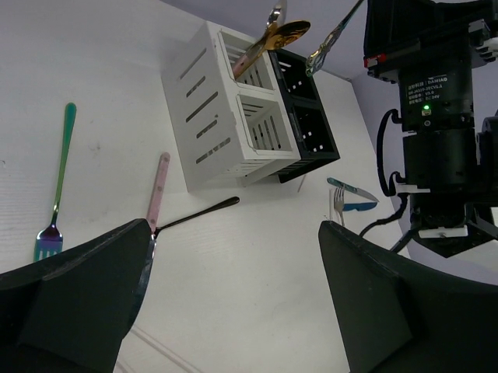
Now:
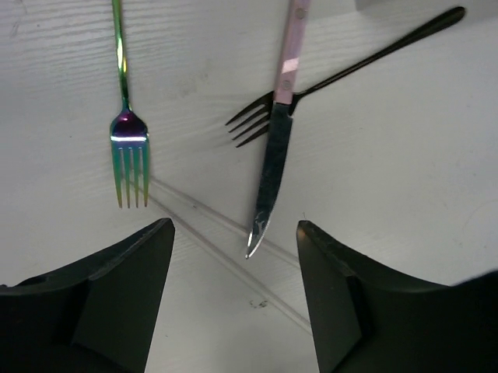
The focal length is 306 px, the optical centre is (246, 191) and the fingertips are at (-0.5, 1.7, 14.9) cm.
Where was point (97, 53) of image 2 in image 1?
[40, 193]
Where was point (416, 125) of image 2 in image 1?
[227, 252]
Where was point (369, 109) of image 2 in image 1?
[199, 241]
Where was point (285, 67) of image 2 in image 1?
[152, 212]
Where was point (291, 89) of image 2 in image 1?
[155, 224]
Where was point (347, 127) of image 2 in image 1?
[188, 250]
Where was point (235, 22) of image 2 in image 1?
[124, 189]
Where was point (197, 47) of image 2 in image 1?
[102, 198]
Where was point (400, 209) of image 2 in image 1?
[227, 305]
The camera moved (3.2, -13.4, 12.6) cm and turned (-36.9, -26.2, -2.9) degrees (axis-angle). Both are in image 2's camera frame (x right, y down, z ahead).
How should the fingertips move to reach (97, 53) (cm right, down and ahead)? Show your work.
In image 1: (40, 193)
Lens distortion: small
Corrected for the turn = (40, 193) rotated by (36.9, 26.2, 2.9) degrees = (190, -25)
Disparity in x = 190 - 97 = 93 px
Pixels from centre = 190 - 246 = -56 px
Depth = (focal length * move right - pixels from centre * move ahead) / disparity = (306 * 3.2 - (-56) * 12.6) / 93 = (979.2 - (-705.6)) / 93 = 1684.8 / 93 = 18.1 cm
Right of the camera: about -8.9 cm
Down from the camera: about -8.3 cm
From the fingertips = (right, down, depth) - fingertips = (-8.9, -8.3, 18.1) - (-0.5, 1.7, 14.9) = (-8.4, -10.0, 3.2) cm
Would the fingertips close on that exact spot? no
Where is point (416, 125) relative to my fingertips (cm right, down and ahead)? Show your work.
In image 1: (227, 252)
Lens distortion: small
Corrected for the turn = (227, 252) rotated by (36.9, 26.2, 2.9) degrees = (387, 39)
Disparity in y = 39 - 125 = -86 px
Pixels from centre = 39 - 191 = -152 px
Depth = (focal length * move down - pixels from centre * move ahead) / disparity = (306 * (-13.4) - (-152) * 12.6) / (-86) = (-4100.4 - (-1915.2)) / (-86) = -2185.2 / (-86) = 25.4 cm
Right of the camera: about 14.4 cm
Down from the camera: about -5.5 cm
From the fingertips = (right, down, depth) - fingertips = (14.4, -5.5, 25.4) - (-0.5, 1.7, 14.9) = (14.9, -7.2, 10.5) cm
Would the fingertips close on that exact spot? no
